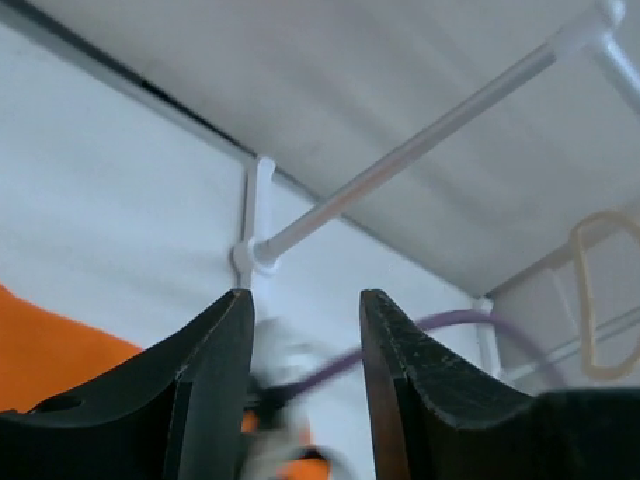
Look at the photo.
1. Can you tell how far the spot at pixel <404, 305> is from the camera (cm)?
91.3 cm
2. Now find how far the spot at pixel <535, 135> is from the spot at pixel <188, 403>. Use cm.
86.5 cm
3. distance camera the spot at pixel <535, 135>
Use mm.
849 mm
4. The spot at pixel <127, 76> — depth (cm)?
74.0 cm
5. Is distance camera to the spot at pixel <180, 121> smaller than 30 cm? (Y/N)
N
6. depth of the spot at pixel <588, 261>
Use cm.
102.6 cm
